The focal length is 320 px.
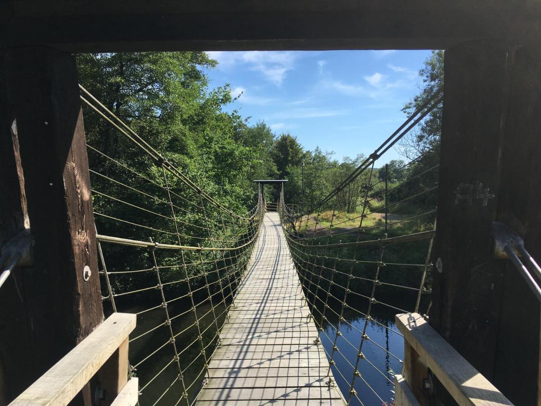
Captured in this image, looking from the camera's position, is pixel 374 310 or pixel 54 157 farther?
pixel 374 310

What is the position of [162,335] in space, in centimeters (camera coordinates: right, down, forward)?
(-277, 338, 816)

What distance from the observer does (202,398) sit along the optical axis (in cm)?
182

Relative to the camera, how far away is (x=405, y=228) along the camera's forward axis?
40.5 ft

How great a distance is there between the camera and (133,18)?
0.80 meters

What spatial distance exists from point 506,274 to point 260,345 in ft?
6.43

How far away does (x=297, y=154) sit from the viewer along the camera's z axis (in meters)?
30.0

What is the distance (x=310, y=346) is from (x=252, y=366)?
484 mm

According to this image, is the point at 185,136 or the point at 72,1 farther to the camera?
the point at 185,136

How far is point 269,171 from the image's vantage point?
26.8m

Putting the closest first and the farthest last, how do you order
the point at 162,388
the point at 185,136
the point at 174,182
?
the point at 162,388 → the point at 174,182 → the point at 185,136

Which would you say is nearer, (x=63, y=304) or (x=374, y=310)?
(x=63, y=304)

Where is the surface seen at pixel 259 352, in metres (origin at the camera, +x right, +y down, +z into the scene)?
(-0.08, 1.07, 2.29)

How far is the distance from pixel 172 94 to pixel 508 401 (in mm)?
9149

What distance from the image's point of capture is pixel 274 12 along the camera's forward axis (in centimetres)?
79

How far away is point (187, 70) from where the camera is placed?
11.4 meters

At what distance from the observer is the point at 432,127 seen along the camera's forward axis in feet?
38.1

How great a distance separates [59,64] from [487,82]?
1053 mm

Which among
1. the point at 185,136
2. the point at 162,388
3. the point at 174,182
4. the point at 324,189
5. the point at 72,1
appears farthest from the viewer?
the point at 324,189

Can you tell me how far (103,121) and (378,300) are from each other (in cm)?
964

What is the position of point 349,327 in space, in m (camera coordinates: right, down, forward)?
(2.46, 3.90, 9.99)

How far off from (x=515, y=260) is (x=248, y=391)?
165 cm

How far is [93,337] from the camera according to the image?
797 millimetres
